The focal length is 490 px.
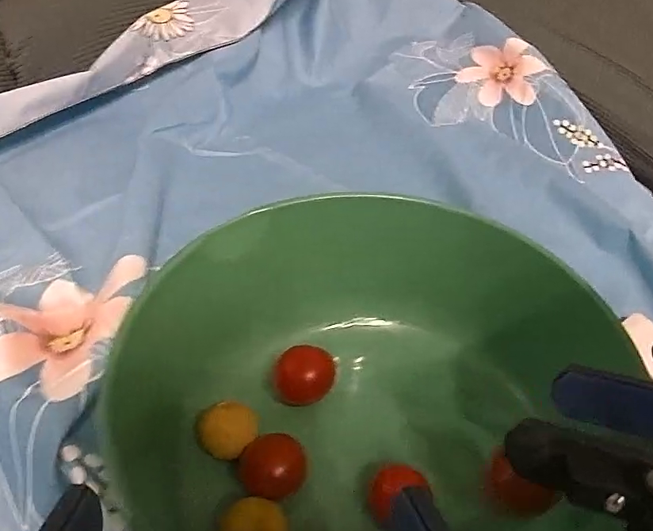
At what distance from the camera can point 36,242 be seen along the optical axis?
295mm

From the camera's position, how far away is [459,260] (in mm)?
240

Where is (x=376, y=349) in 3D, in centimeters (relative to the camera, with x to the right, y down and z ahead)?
(2.7, 4.3, 25.2)

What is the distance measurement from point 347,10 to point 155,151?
0.382m

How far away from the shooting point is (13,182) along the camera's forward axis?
365mm

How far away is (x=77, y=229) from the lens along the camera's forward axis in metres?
0.314

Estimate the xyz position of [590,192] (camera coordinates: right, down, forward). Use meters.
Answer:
(0.268, -0.086, 0.440)

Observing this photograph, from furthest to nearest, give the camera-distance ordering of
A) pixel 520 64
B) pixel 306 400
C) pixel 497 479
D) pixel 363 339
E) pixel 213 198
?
pixel 520 64 → pixel 213 198 → pixel 363 339 → pixel 306 400 → pixel 497 479

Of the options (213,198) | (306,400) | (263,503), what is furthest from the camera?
(213,198)

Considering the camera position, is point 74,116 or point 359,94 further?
point 359,94

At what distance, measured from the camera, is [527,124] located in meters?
0.518

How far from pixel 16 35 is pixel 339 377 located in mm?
496

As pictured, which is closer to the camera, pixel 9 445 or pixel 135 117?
pixel 9 445

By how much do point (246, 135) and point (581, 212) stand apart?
320 millimetres

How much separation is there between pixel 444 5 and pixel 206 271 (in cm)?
58.8

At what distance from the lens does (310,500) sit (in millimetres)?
190

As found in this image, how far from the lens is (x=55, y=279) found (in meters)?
0.268

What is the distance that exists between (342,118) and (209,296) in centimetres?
35.9

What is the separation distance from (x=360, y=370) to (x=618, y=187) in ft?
1.260

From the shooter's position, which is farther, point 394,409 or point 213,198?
point 213,198

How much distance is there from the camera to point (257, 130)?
1.499ft

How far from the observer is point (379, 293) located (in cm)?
25.6

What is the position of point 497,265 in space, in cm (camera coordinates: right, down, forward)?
(8.4, -0.3, 23.1)
